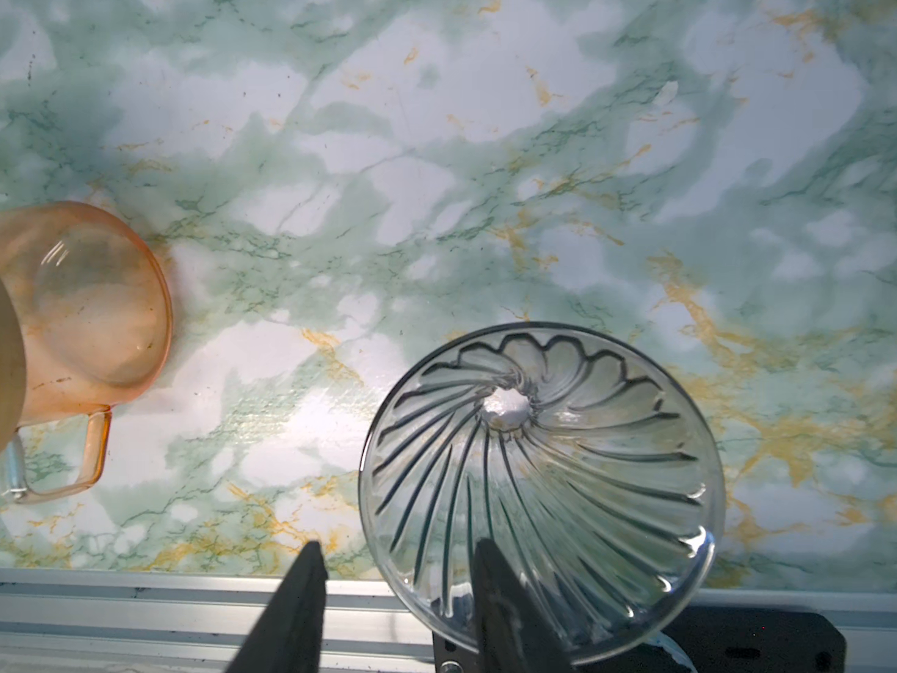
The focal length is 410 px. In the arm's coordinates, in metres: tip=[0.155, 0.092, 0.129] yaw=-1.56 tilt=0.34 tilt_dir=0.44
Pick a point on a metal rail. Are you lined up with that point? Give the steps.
Metal rail: at (96, 601)
Spot straight below the gripper: (427, 393)
Offset right in the picture ≈ -0.222 m
Offset up in the picture ≈ -0.147 m
Picture right, in the arm's axes = (cos(yaw), sin(yaw)) = (cos(-1.56), sin(-1.56)) = (0.011, -1.000)
Picture up, in the arm's axes = (-sin(yaw), cos(yaw)) = (1.000, 0.011)
Move = offset right × picture right + offset up × picture up = -0.222 × (0.011, -1.000) + (-0.147) × (1.000, 0.011) = (-0.149, 0.220) m
Target = tip + move = (0.155, 0.092) + (-0.149, 0.220) = (0.006, 0.312) m
Length of the move = √((-0.149)² + 0.220²) = 0.266 m
Lined up (within 0.02 m)? 0.266 ≥ 0.02, so no
